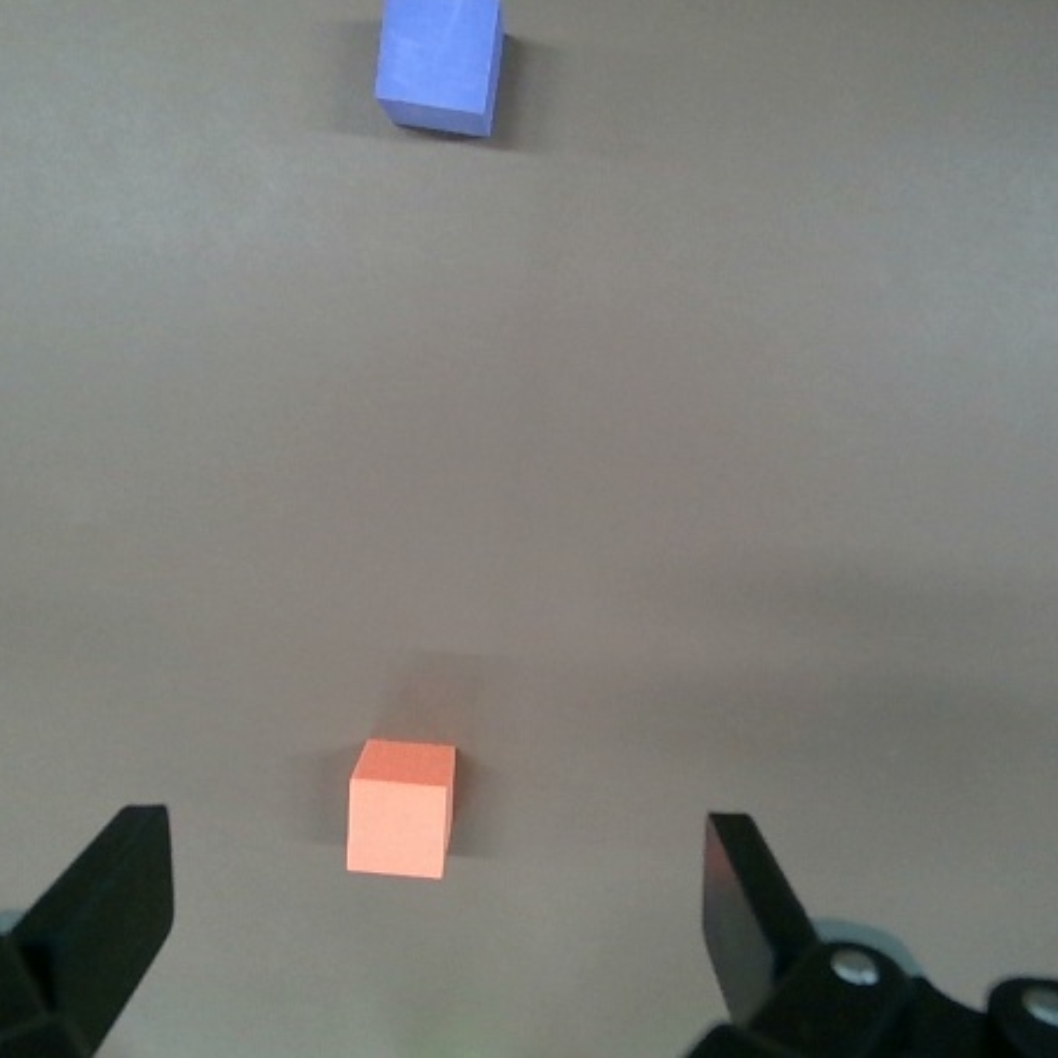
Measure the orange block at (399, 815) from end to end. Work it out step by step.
Real size ≈ 8.2 cm
Edge pixels: (395, 873), (405, 742)
Size in pixels = √((405 − 395)² + (873 − 742)²) = 131 px
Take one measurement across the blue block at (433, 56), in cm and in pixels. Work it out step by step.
Real size ≈ 6.3 cm
Edge pixels: (381, 50), (498, 64)
Size in pixels = √((498 − 381)² + (64 − 50)²) = 118 px
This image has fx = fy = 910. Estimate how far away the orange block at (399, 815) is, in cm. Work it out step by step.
Distance = focal length × real size ÷ size in pixels = 910 × 8.2 ÷ 131 = 57.0 cm
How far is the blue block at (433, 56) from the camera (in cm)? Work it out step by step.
Distance = focal length × real size ÷ size in pixels = 910 × 6.3 ÷ 118 = 48.6 cm
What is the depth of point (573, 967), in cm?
64.3
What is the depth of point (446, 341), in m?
0.566
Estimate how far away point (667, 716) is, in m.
0.607
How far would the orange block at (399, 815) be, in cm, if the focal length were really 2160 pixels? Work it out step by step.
Distance = focal length × real size ÷ size in pixels = 2160 × 8.2 ÷ 131 = 135.2 cm
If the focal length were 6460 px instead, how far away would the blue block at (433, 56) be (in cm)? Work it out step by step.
Distance = focal length × real size ÷ size in pixels = 6460 × 6.3 ÷ 118 = 344.9 cm
